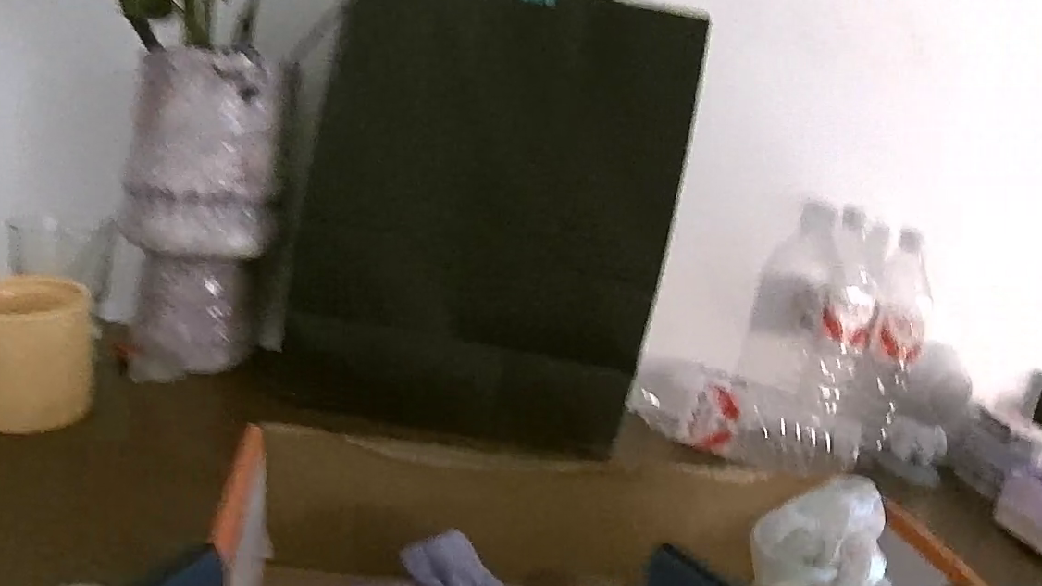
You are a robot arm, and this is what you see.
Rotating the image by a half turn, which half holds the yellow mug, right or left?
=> right
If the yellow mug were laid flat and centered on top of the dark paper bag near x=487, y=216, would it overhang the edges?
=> no
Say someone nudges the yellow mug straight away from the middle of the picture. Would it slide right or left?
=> left
